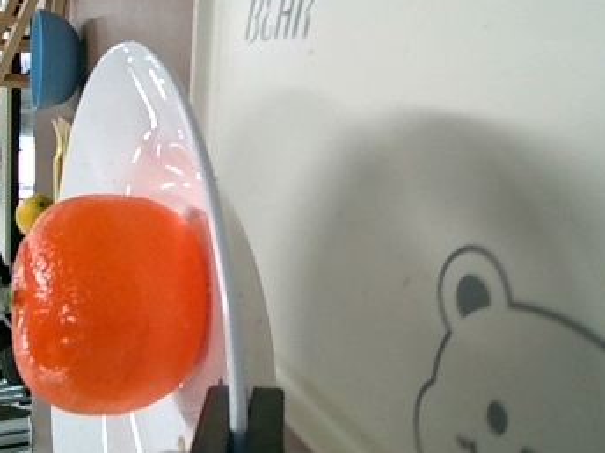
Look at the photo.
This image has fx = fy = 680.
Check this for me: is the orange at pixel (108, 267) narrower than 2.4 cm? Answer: no
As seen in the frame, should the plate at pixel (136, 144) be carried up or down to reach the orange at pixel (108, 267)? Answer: down
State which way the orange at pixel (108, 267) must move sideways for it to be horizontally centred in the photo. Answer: right
